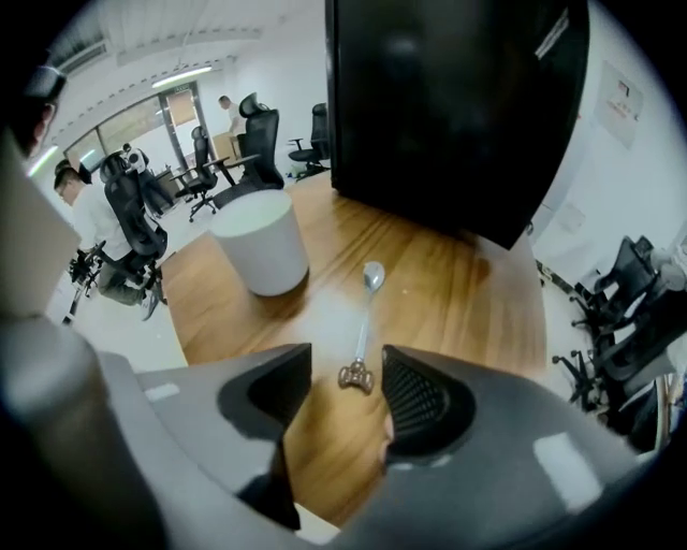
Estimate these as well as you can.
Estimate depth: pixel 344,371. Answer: Estimated at 12.6 centimeters.
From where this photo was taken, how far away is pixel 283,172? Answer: Its depth is about 246.3 centimeters.
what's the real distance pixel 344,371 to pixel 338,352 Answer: Best guess: 1.9 centimeters.
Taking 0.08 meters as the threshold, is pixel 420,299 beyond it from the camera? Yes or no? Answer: Yes.
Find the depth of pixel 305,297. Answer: Around 18.1 centimeters.
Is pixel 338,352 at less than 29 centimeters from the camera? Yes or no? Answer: Yes.
